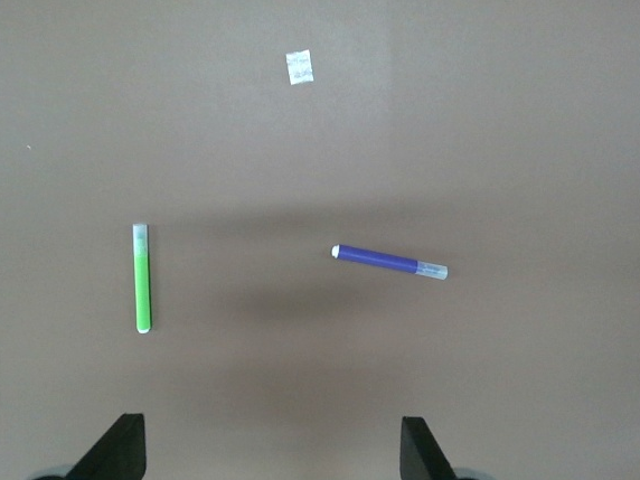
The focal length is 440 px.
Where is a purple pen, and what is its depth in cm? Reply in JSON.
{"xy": [388, 261], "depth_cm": 48.8}
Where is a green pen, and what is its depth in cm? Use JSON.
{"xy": [142, 278], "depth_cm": 50.1}
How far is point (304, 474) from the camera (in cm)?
58.0
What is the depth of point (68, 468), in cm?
57.7
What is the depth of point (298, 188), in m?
0.47
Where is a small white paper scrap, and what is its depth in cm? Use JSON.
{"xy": [299, 67], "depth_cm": 43.7}
